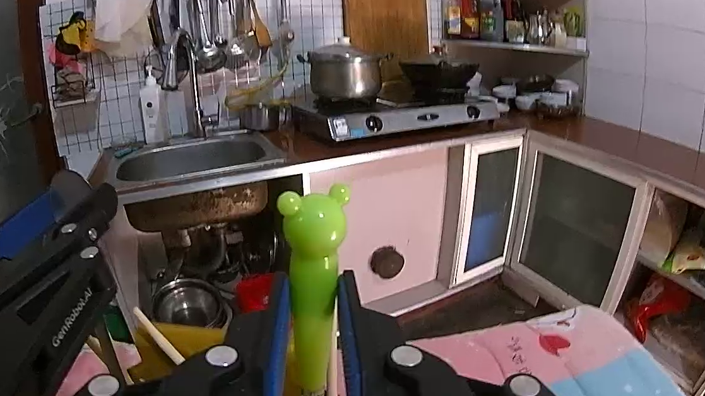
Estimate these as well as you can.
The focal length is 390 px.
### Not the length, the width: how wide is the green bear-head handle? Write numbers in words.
Seventeen millimetres

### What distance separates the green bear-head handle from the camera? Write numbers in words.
One hundred five millimetres

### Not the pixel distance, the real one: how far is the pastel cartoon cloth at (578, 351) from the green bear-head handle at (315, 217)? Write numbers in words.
Four hundred five millimetres

